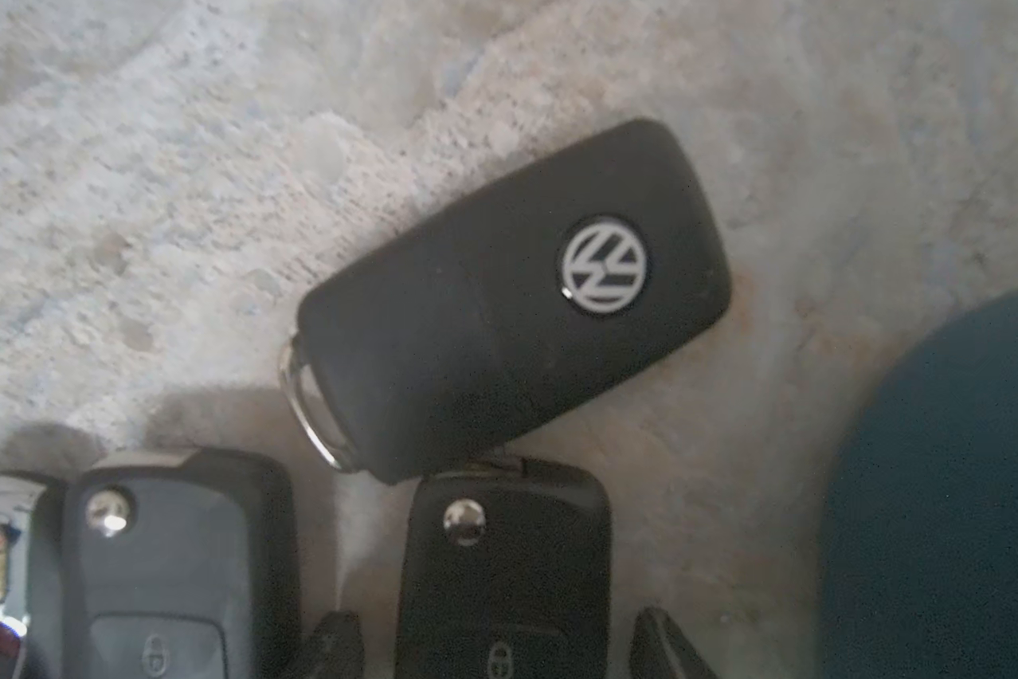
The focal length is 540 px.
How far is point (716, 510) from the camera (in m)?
0.100
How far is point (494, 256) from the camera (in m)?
0.077
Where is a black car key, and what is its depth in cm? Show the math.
Position in the image: (508, 554)
Opposite edges: (399, 614), (608, 624)
Size in the image = √((608 − 399)² + (624 − 614)²) = 209 px
Real size ≈ 3.1 cm
Depth = focal length × real size / size in the image = 540 × 3.1 / 209 = 8.0 cm
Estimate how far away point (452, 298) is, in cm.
7.8
